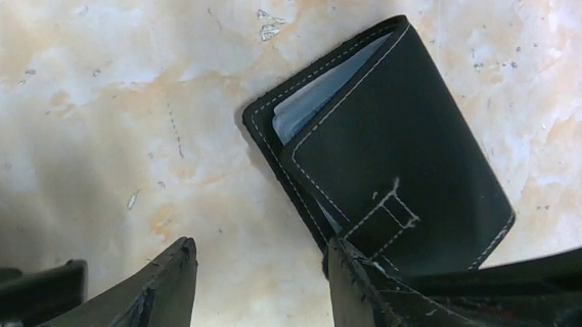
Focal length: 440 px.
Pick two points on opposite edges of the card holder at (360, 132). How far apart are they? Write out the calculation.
True size ≈ 8.1 cm
Opposite edges: (305, 220), (464, 121)
Size in the image = √((464 − 305)² + (220 − 121)²) = 187 px
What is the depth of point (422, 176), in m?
0.183
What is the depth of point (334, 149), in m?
0.170
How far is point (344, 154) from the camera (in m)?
0.172
